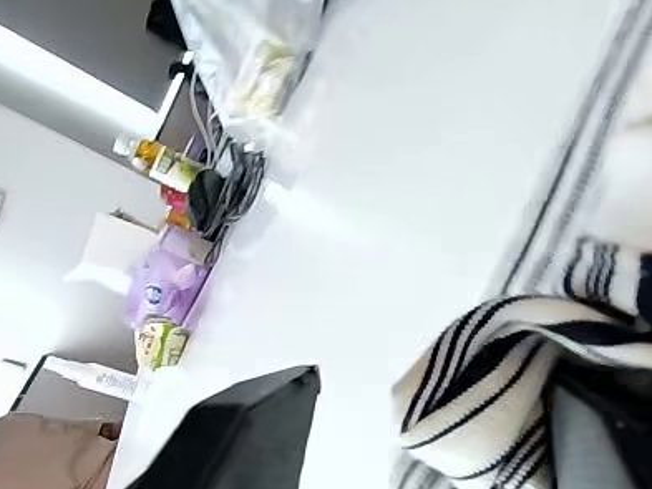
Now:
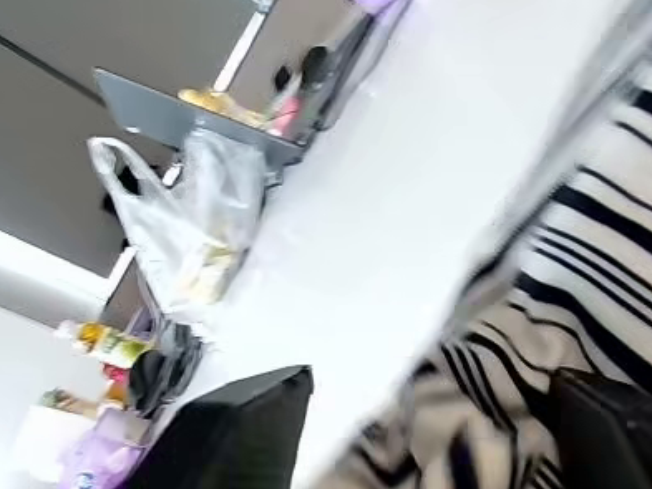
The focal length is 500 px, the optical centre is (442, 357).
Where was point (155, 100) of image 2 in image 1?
out of view
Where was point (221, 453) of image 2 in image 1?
on the gripper
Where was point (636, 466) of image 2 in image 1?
on the gripper
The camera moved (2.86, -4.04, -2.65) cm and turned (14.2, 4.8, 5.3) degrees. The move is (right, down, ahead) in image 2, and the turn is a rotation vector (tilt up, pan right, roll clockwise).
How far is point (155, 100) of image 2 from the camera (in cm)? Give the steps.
Match in image 1: out of view, so can't triangulate
Depth by eye ≈ 62.4 cm
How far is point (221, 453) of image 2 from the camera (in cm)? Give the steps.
Match in image 1: it moves with the camera, so can't triangulate
Depth by eye ≈ 6.6 cm
